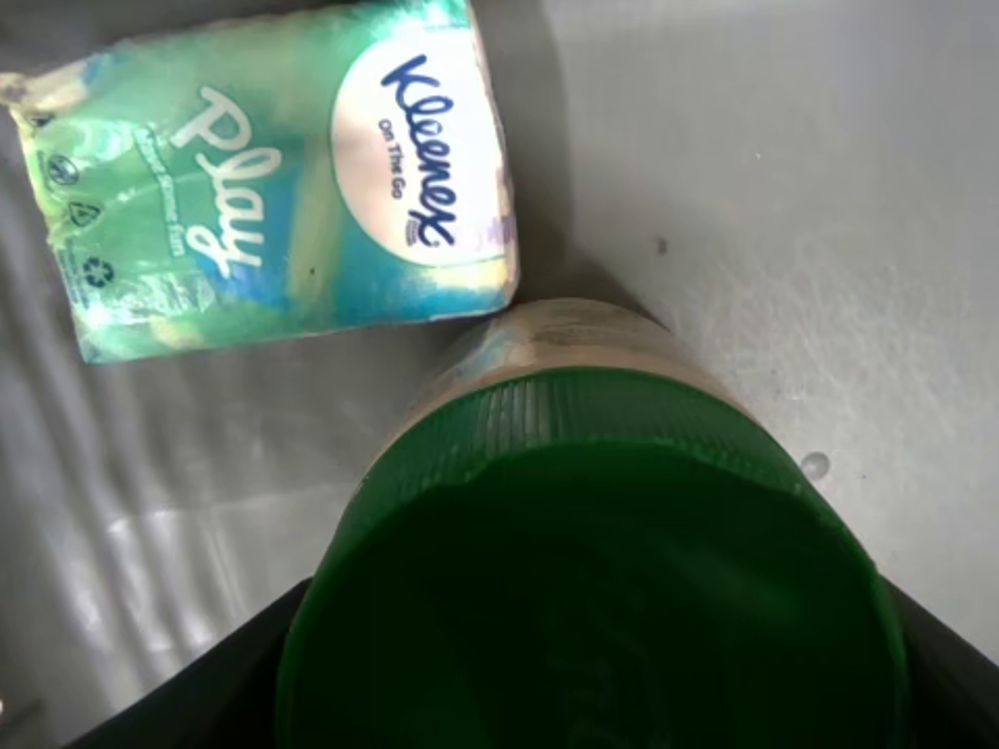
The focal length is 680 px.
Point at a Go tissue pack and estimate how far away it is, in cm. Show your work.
Position in the image: (267, 159)
Opposite edges: (41, 210), (501, 148)
Apparent size = sqrt((501 - 41)**2 + (210 - 148)**2) = 464 px
Real size ~ 7.4 cm
Depth = focal length * real size / apparent size = 680 * 7.4 / 464 = 10.8 cm
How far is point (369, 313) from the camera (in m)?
0.115
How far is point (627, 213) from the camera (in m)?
0.139
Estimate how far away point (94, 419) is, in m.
0.144
